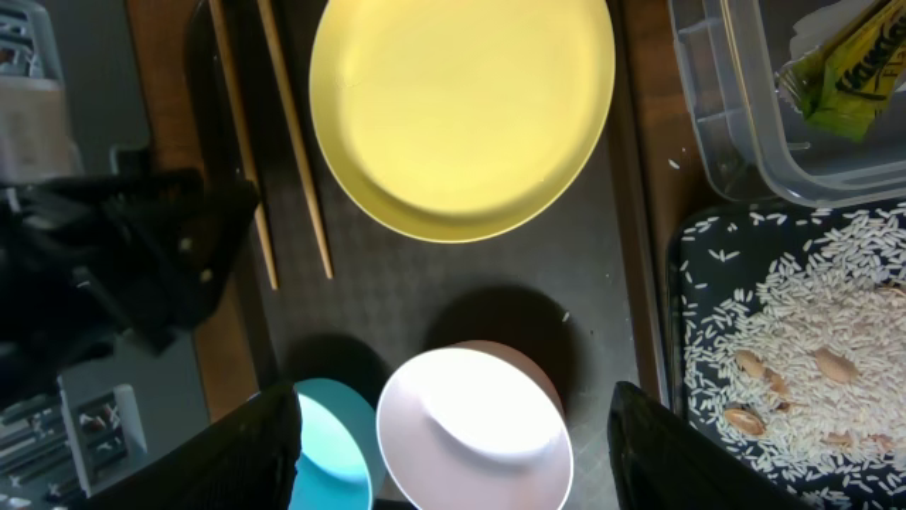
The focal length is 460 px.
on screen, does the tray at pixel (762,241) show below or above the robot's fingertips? above
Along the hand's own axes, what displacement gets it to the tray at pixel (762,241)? 16.0 centimeters right / 2.1 centimeters down / 14.5 centimeters forward
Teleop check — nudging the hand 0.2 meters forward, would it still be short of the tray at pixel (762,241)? no
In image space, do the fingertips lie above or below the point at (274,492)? above
